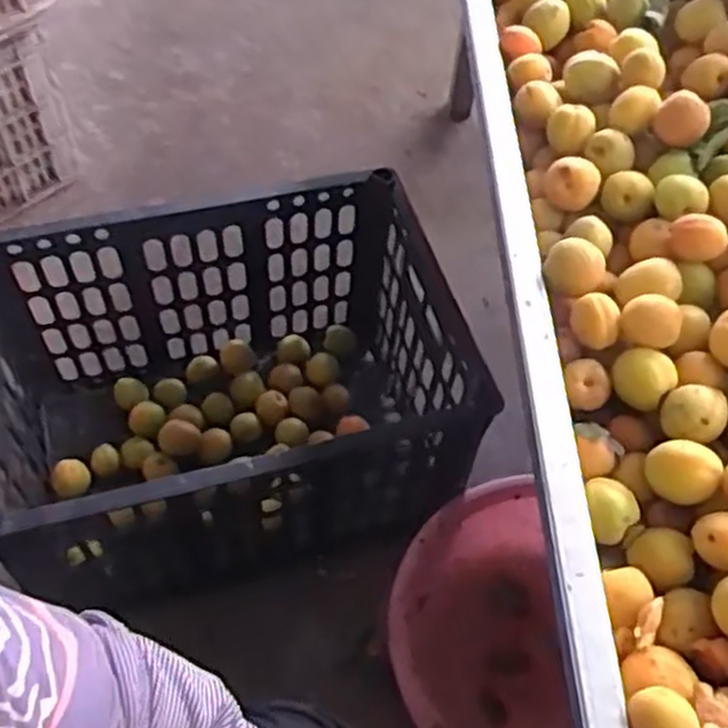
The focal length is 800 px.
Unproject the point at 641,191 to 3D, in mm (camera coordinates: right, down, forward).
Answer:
(226, -140, 650)

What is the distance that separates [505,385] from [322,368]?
10.17 inches

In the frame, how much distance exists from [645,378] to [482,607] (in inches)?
16.82

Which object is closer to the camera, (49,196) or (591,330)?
(591,330)

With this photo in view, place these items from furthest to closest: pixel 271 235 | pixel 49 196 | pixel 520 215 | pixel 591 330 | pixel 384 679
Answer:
1. pixel 49 196
2. pixel 271 235
3. pixel 384 679
4. pixel 520 215
5. pixel 591 330

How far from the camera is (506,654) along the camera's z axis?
87.3cm

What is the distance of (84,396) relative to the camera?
103.2 centimetres

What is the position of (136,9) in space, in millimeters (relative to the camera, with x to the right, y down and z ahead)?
(-433, -675, 1541)

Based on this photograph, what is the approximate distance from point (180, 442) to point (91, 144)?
61.8 cm

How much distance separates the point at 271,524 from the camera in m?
0.88

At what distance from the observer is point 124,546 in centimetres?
83.7

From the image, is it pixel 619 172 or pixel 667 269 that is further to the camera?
pixel 619 172

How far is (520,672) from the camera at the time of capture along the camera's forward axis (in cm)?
86.5

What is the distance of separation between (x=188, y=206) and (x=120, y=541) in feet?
1.19

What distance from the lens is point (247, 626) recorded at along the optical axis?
2.888ft

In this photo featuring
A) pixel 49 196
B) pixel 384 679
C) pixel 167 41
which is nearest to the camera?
pixel 384 679

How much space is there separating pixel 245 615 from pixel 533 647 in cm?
32.3

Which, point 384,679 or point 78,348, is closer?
point 384,679

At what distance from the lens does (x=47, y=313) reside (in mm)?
915

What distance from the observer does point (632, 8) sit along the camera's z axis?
0.78 meters

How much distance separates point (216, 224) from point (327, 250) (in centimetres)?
14.6

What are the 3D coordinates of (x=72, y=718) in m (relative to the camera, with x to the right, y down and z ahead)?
(-0.106, 0.129, 0.290)

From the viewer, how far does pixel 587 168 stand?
655mm
